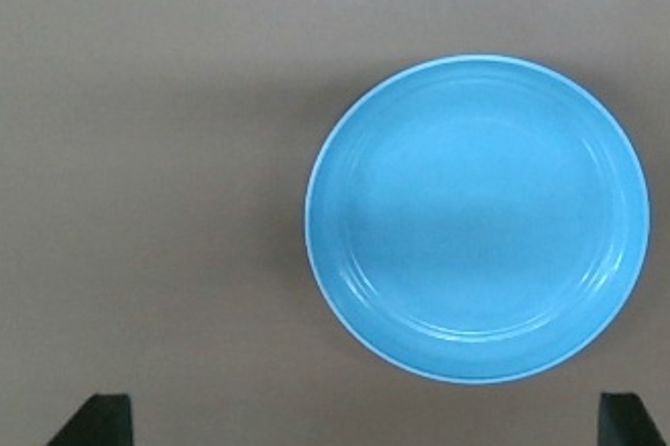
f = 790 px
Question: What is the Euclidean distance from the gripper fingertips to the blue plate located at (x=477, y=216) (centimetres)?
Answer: Estimated at 31.2 cm.

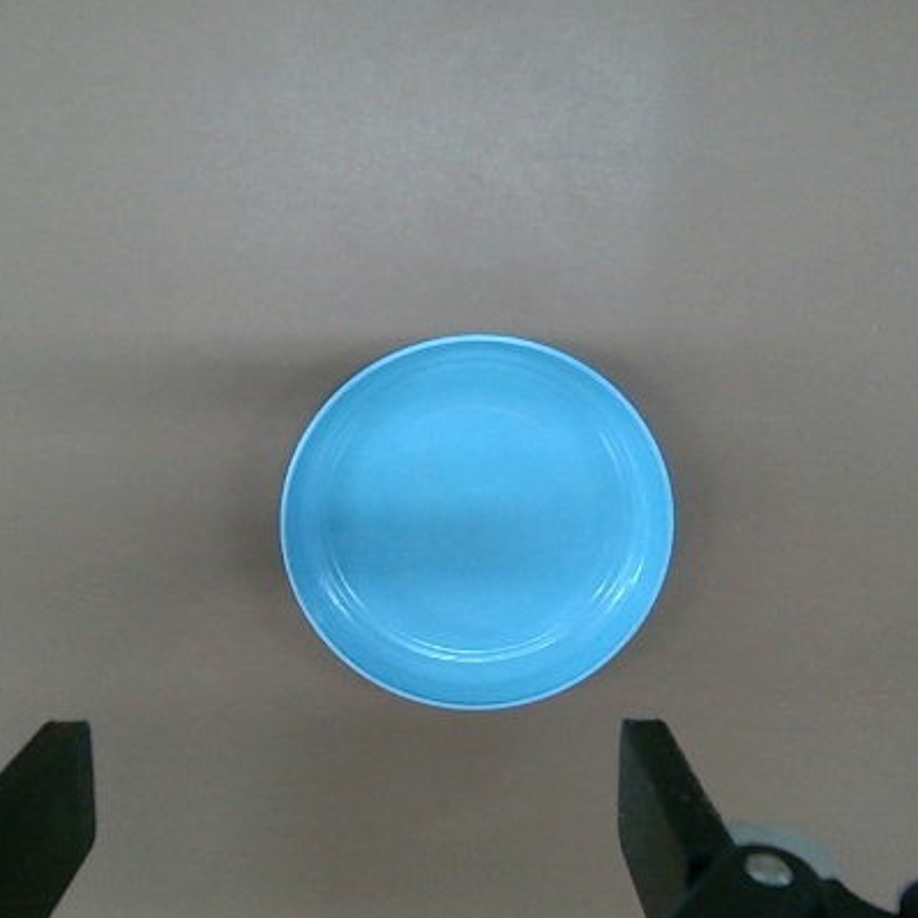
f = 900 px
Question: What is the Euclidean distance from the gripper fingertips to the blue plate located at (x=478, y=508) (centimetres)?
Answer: Estimated at 30.8 cm.

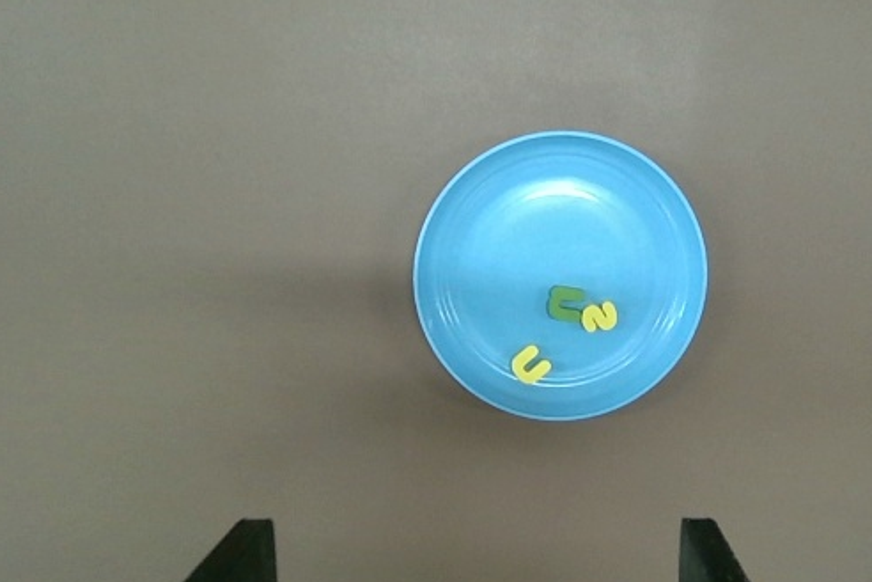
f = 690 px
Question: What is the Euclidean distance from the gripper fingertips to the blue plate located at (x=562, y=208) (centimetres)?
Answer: Estimated at 33.0 cm.

